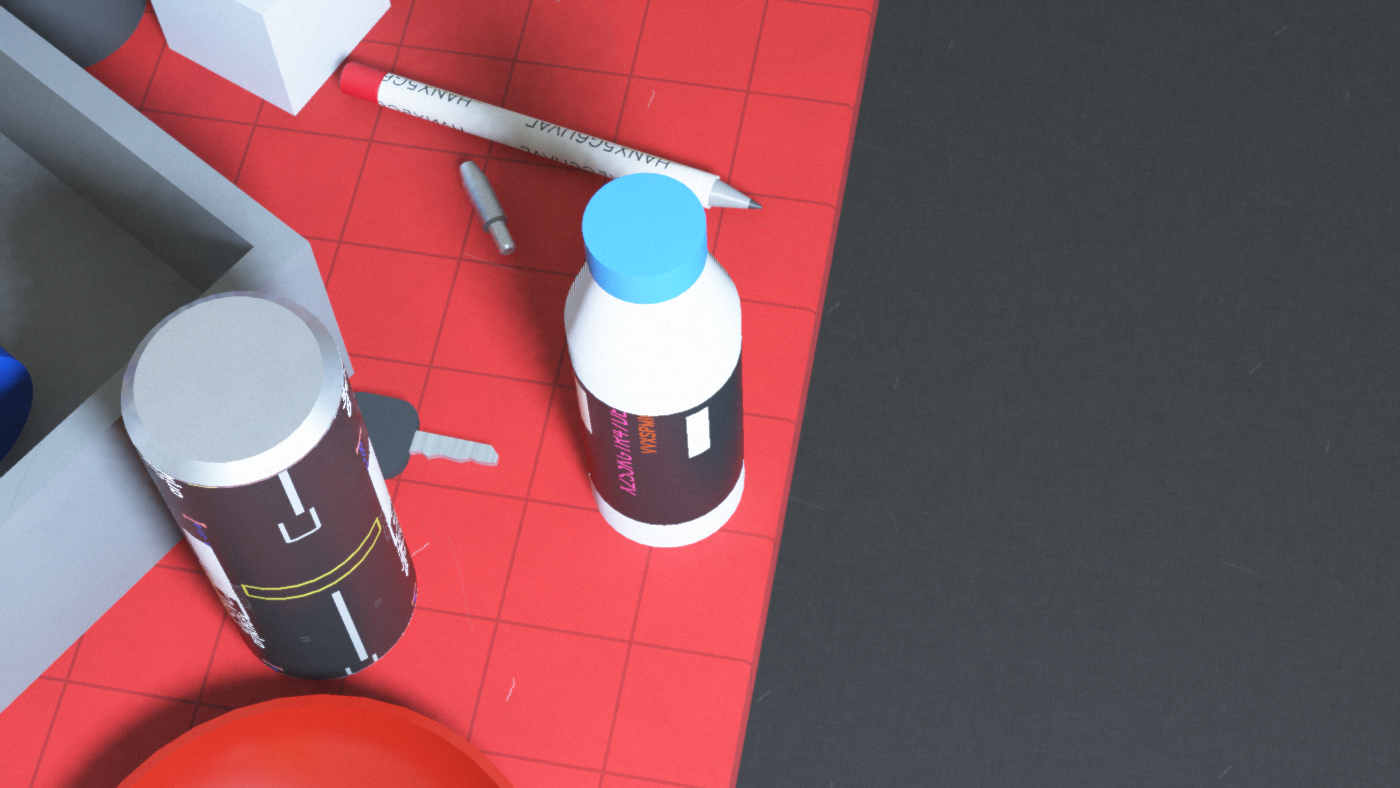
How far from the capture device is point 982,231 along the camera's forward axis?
1470mm

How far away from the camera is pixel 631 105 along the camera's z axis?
71.9 cm

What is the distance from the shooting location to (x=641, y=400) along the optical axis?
22.19 inches

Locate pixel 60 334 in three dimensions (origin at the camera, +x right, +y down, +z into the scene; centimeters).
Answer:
(-19.8, -1.8, 68.0)

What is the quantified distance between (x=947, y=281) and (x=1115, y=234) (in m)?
0.119

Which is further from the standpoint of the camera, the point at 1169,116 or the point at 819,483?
the point at 1169,116

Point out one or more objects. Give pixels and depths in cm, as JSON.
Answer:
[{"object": "bottle", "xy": [657, 364], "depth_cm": 55.3}, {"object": "pen", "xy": [529, 133], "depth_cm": 70.2}]

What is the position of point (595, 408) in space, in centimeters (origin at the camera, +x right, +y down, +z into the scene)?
(-2.8, 0.4, 58.1)

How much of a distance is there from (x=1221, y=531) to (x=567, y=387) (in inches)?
30.95

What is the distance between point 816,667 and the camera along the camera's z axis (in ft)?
4.351

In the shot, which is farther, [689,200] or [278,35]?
[278,35]

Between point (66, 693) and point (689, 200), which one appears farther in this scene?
point (66, 693)

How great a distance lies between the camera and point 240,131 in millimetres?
718

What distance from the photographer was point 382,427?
2.168 feet

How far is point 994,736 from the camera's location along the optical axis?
1302 mm

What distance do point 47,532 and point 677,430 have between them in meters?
0.171

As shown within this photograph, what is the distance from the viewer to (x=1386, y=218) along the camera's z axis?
146.6cm

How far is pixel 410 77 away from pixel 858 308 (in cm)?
74.7
